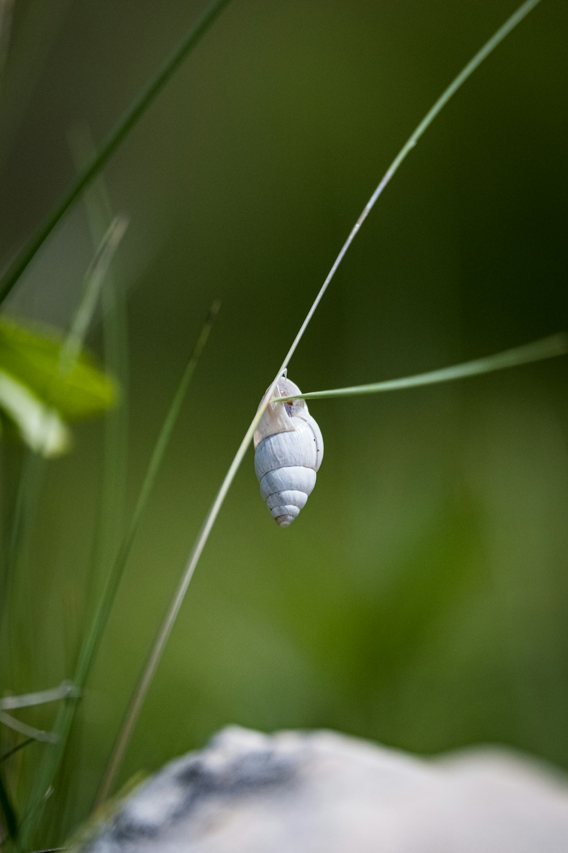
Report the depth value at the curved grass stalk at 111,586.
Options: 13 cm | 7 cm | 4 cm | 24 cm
13 cm
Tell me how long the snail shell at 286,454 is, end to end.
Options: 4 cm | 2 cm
2 cm
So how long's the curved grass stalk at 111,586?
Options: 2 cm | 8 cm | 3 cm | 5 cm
8 cm
